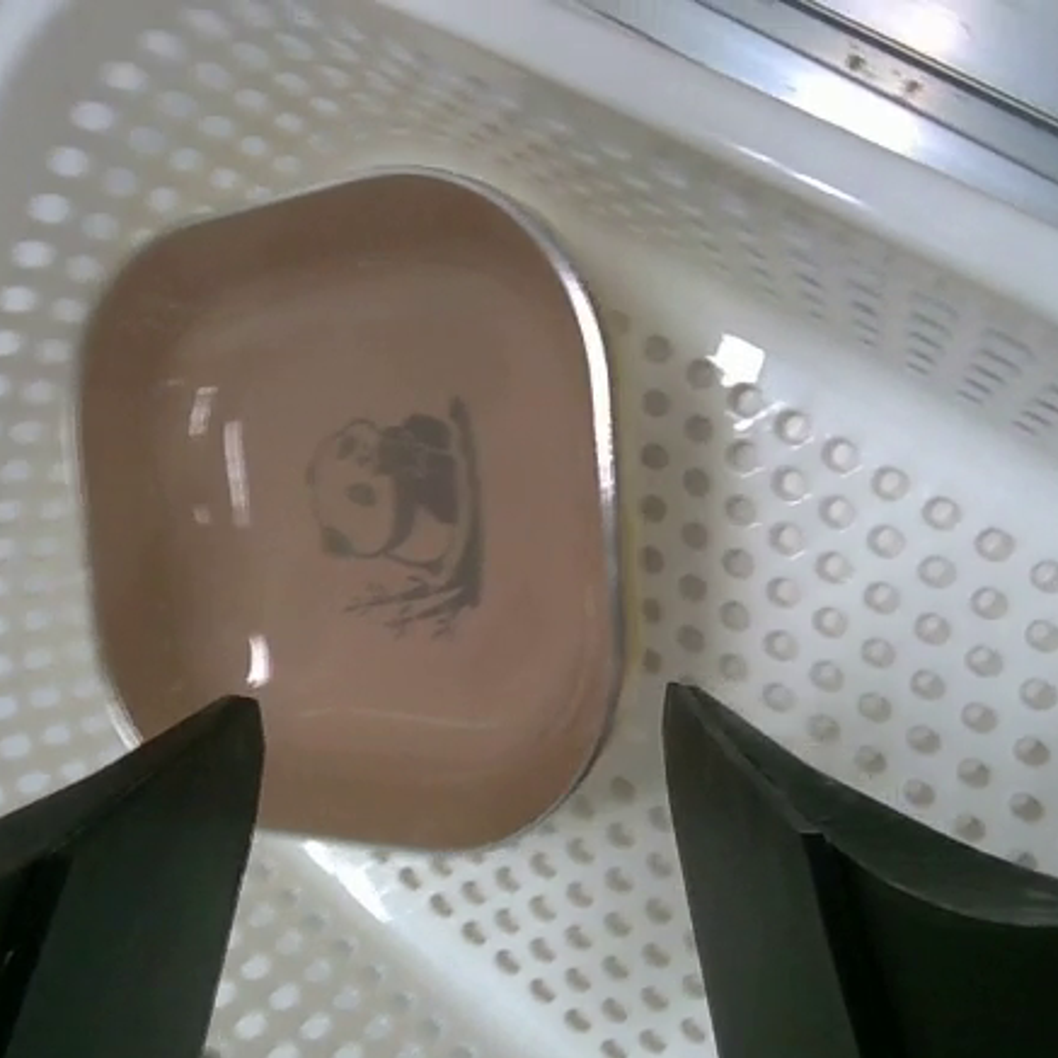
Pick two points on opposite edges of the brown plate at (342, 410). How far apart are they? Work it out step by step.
Physical size: about 14.4 cm
Edge pixels: (330, 188), (367, 841)
Size in the image = sqrt((367 - 330)^2 + (841 - 188)^2) = 654 px
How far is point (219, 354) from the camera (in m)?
0.24
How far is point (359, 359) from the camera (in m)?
0.23
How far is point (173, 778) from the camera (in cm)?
10.8
